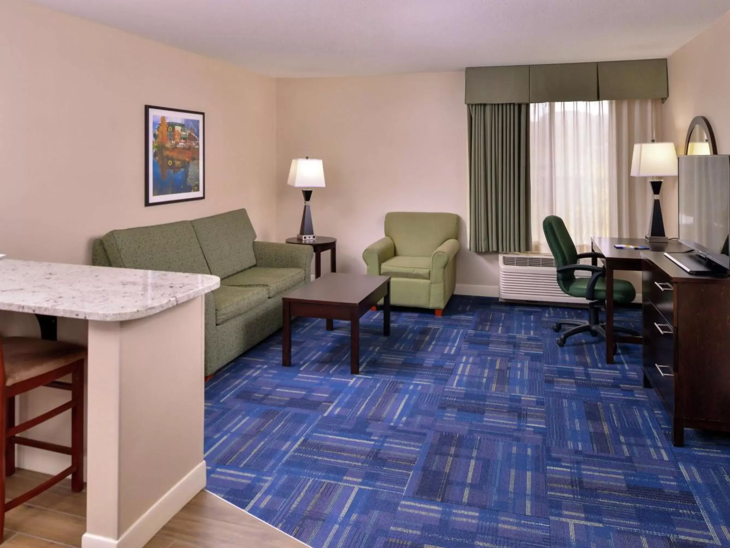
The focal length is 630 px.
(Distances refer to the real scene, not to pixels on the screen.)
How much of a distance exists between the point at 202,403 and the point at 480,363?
7.19 ft

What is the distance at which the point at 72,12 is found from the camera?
356 centimetres

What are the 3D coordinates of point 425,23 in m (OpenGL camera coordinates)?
(0.37, 1.54, -3.90)

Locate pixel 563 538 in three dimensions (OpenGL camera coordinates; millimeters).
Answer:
(690, -921, -2222)

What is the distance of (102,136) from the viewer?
3960 mm

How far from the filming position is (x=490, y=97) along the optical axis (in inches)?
223

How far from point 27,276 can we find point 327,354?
2.26 metres

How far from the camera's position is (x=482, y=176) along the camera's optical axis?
5.81 m

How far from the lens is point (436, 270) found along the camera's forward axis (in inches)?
209

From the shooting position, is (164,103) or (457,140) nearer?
(164,103)

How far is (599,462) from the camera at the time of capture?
280 centimetres

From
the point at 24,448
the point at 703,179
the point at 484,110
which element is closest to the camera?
the point at 24,448

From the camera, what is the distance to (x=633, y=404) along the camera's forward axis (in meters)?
3.47

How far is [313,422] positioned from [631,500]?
1499 mm

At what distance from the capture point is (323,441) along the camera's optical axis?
118 inches

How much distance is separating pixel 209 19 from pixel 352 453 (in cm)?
261

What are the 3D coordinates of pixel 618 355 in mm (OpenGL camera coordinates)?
(1713, -552, -4318)

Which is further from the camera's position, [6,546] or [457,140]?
[457,140]

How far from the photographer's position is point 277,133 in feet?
21.2

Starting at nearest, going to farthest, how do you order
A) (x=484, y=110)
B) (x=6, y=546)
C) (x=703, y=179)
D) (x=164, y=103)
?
(x=6, y=546) < (x=703, y=179) < (x=164, y=103) < (x=484, y=110)

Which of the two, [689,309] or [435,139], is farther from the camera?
[435,139]

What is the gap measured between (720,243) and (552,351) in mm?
1625

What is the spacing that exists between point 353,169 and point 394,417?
3493 mm
